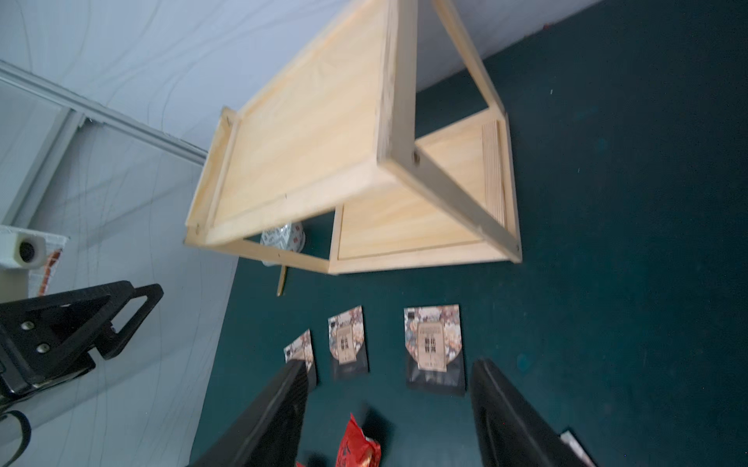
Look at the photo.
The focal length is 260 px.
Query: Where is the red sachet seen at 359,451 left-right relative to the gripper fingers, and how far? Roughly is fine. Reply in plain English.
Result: Measured left/right from the fingertips, the red sachet seen at 359,451 sits 1 inch left.
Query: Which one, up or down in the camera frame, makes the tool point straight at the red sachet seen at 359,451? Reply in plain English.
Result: Going by the hand-eye camera, the hand must shift toward the red sachet seen at 359,451 down.
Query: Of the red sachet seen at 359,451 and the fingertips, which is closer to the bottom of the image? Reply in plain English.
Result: The red sachet seen at 359,451 is closer to the bottom edge than the fingertips.
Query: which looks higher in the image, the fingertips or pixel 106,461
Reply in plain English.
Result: The fingertips are higher in the image.
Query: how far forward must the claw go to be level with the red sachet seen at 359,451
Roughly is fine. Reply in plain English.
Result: Moving straight along its axis, the tool tip reaches the level of the red sachet seen at 359,451 after 4 inches.
